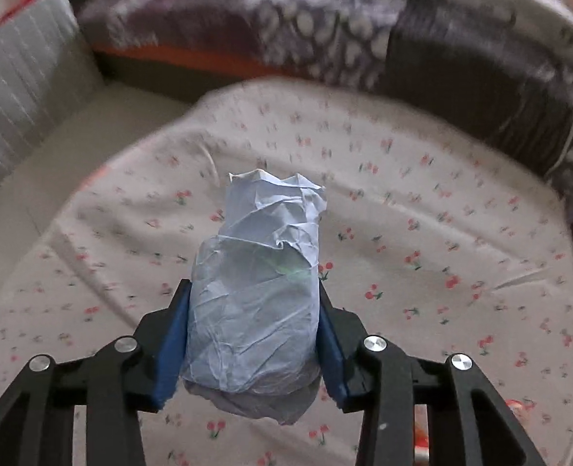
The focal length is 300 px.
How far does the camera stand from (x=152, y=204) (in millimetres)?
288

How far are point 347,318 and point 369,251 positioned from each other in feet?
0.508

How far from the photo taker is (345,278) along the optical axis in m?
0.237

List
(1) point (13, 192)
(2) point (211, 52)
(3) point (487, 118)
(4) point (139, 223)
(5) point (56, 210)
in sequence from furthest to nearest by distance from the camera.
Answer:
(1) point (13, 192) → (5) point (56, 210) → (2) point (211, 52) → (3) point (487, 118) → (4) point (139, 223)

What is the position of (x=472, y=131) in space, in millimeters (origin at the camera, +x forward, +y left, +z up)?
(323, -248, 126)

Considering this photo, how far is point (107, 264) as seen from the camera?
0.256m

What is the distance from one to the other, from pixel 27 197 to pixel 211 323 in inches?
41.12

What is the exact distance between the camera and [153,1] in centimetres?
56.0

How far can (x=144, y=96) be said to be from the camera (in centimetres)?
90.4

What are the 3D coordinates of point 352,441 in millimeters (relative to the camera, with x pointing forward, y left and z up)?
(173, -51, -147)

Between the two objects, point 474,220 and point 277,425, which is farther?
point 474,220

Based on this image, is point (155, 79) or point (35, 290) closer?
point (35, 290)

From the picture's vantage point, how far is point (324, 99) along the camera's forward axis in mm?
353

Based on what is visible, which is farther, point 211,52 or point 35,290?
point 211,52

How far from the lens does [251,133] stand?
32.6cm

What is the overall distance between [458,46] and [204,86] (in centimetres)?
58.1

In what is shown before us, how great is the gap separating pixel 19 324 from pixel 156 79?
837mm

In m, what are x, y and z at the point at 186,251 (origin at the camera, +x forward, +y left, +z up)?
(0.258, 0.089, -0.017)

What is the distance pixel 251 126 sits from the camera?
33.4 centimetres

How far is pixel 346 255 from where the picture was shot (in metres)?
0.245

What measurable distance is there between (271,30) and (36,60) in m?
0.972

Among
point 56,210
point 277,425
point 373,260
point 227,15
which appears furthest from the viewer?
point 56,210
